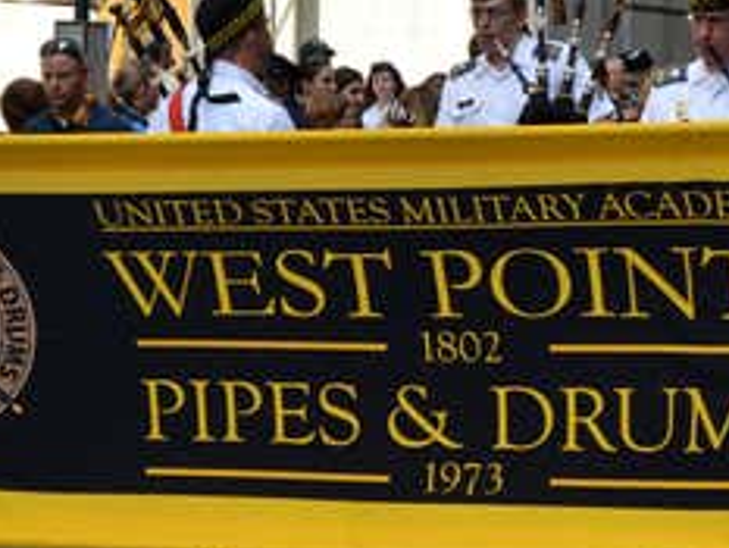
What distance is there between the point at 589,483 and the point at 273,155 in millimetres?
1056

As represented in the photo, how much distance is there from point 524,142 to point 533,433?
2.11 feet

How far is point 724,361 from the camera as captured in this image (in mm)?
8150

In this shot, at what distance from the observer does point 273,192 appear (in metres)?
8.61

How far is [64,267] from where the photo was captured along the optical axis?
8897 mm

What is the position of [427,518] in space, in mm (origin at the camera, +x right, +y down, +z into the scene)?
(139, 543, 8445)

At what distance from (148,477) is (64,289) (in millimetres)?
490

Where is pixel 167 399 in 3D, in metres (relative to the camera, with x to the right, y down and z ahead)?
(-0.46, 0.29, 8.80)

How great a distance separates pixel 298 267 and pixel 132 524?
0.73 m

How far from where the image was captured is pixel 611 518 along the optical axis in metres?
8.27

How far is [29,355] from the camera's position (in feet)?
29.3

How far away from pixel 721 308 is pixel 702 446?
11.8 inches

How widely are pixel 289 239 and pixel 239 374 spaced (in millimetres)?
343

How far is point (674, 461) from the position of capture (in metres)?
8.19

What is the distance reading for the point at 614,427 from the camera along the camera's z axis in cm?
827

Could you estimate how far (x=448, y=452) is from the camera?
8445mm

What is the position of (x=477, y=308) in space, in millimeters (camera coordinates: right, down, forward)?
(251, 77, 8444)

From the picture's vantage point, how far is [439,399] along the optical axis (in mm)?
8476
